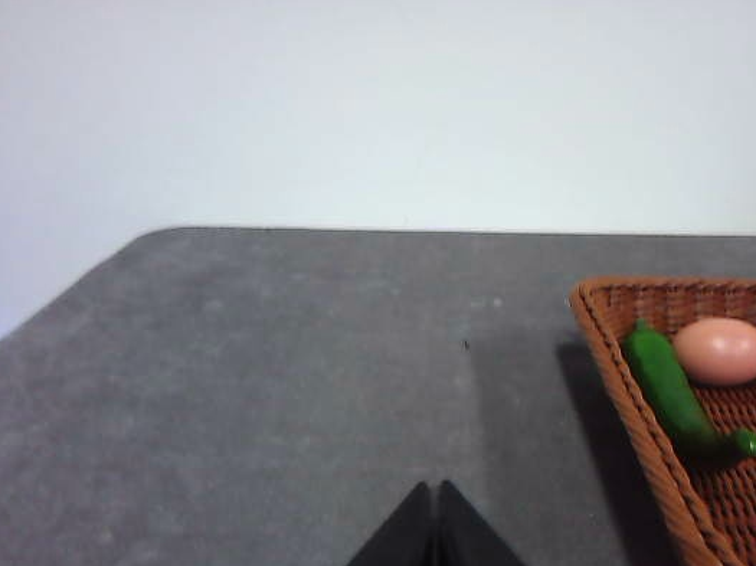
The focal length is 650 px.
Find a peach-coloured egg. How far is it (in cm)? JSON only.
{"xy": [723, 352], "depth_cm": 39.9}
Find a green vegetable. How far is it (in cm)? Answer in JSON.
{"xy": [702, 445], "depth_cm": 31.8}
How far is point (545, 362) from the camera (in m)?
0.470
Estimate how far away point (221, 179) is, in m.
0.718
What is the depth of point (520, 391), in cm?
43.4
